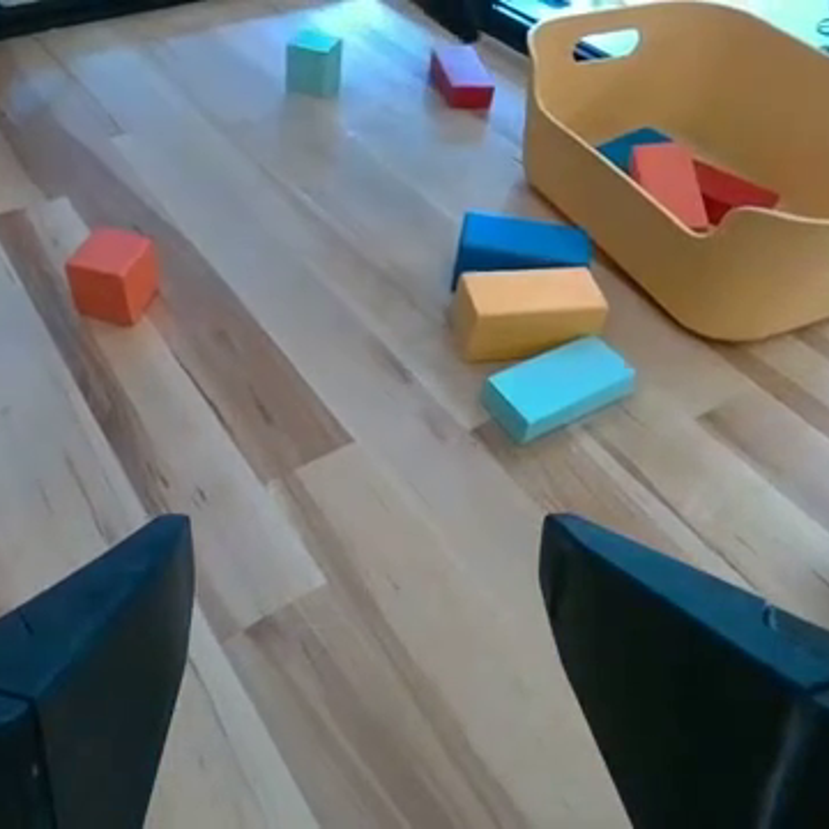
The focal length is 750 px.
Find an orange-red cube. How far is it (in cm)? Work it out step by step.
Pixel: (116, 263)
Opposite edges: (98, 319), (127, 231)
Apparent size = √((127 - 98)² + (319 - 231)²) = 93 px
True size ≈ 4.2 cm
Depth = focal length · true size / apparent size = 750 · 4.2 / 93 = 33.9 cm
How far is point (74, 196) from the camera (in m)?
0.42
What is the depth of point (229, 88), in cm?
51.0
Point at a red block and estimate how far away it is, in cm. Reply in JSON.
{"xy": [459, 72], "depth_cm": 51.3}
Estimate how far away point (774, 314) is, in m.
0.33
